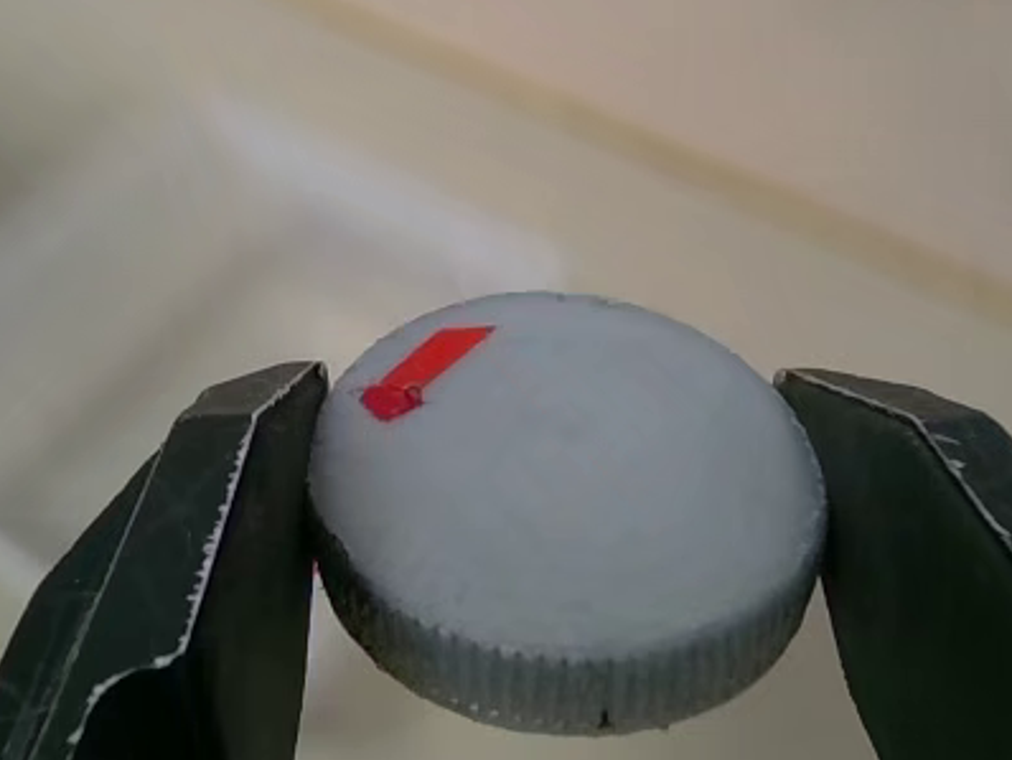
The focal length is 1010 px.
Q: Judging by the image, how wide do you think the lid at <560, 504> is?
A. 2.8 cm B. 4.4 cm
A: B. 4.4 cm
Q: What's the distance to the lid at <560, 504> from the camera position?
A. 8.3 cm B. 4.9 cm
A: A. 8.3 cm
